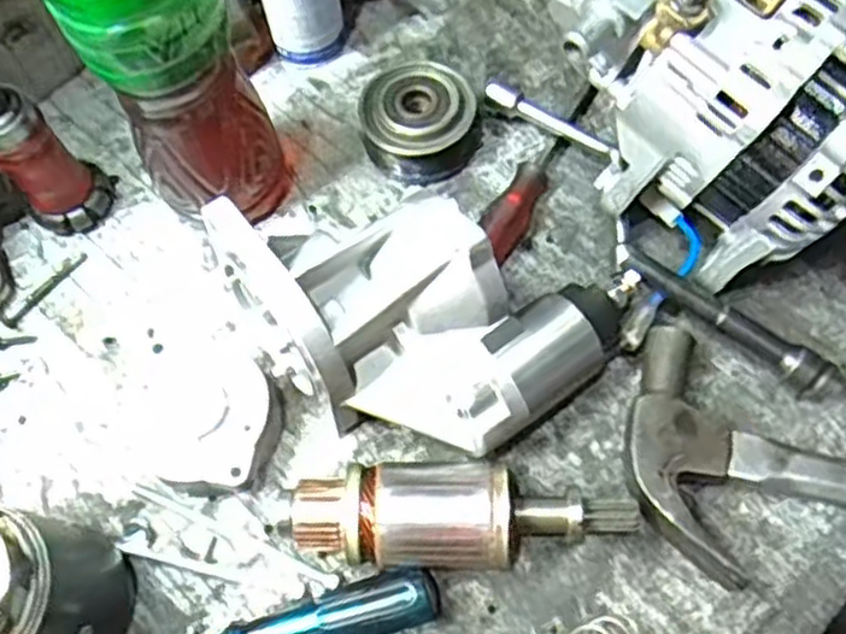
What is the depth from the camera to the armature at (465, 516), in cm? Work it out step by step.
Edge pixels: (288, 518), (641, 518)
Actual size across the line of sight ≈ 17.8 cm
Size in the image = 641 - 288 = 353 px
Focal length ≈ 840 px
Distance = focal length * actual size / size in the image = 840 * 17.8 / 353 = 42.4 cm
